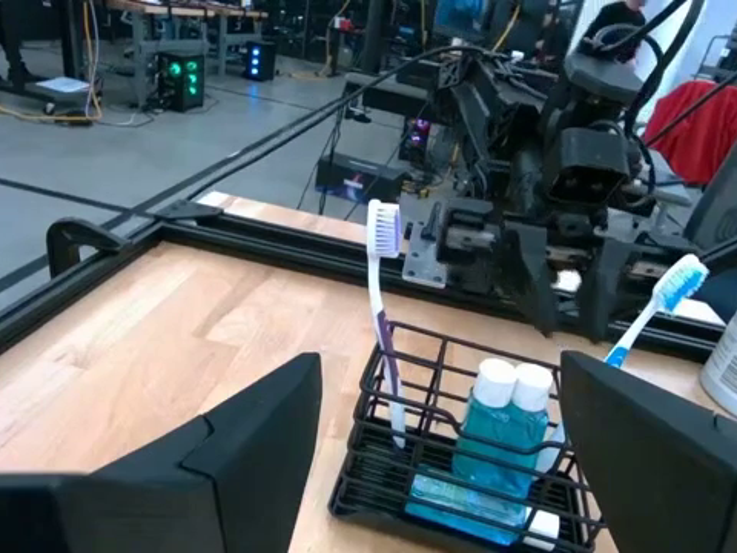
To pick up the white cap at pixel (498, 374), how wide is it across in meters? Just the number. Answer: 0.022
Could you estimate how far the white toothbrush at pixel (682, 281) is from the camera in meters? Just the number. Answer: 0.265
Depth reading at the white cap at pixel (498, 374) in meters? Just the number. Answer: 0.293
